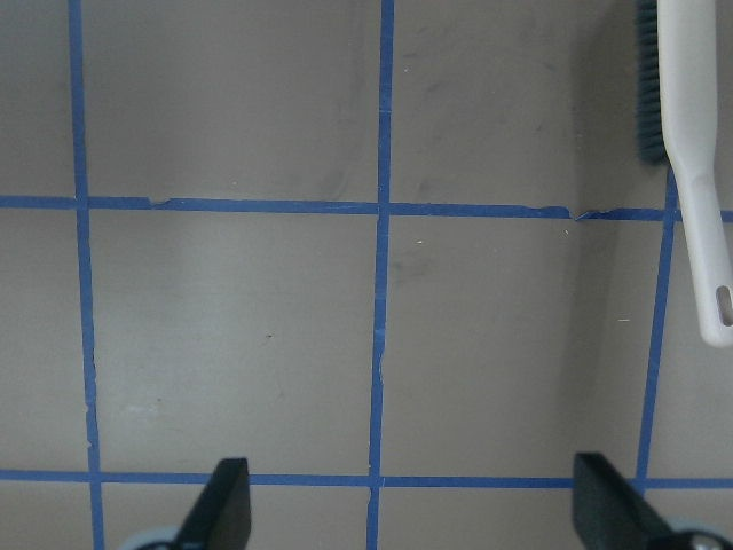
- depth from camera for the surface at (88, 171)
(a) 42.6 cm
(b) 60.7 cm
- (a)
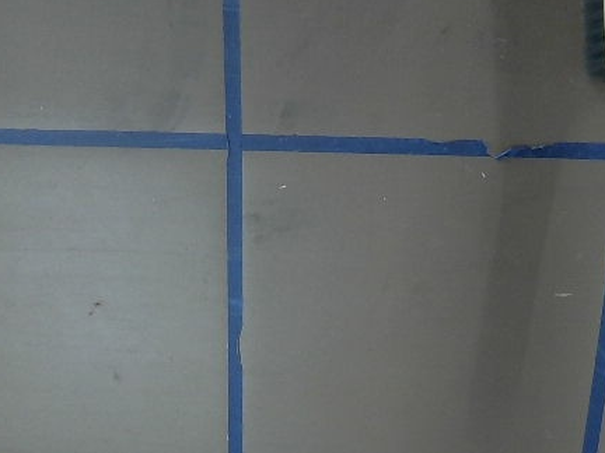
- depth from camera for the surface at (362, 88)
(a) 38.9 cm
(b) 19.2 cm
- (a)
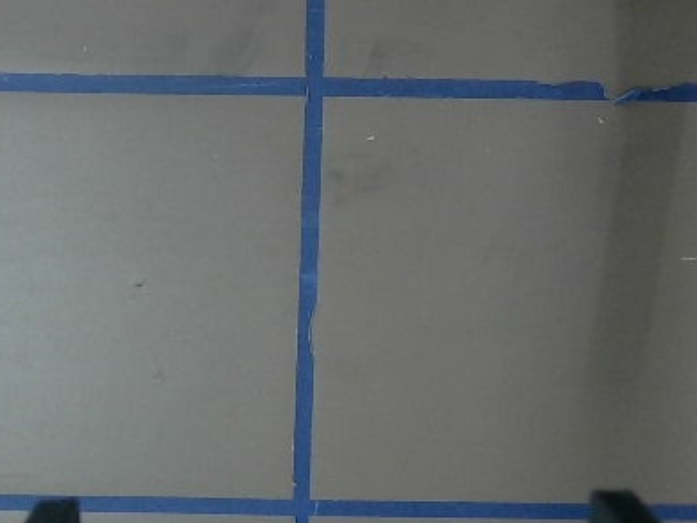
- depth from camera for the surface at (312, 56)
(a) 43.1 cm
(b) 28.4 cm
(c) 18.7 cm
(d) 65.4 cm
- (a)
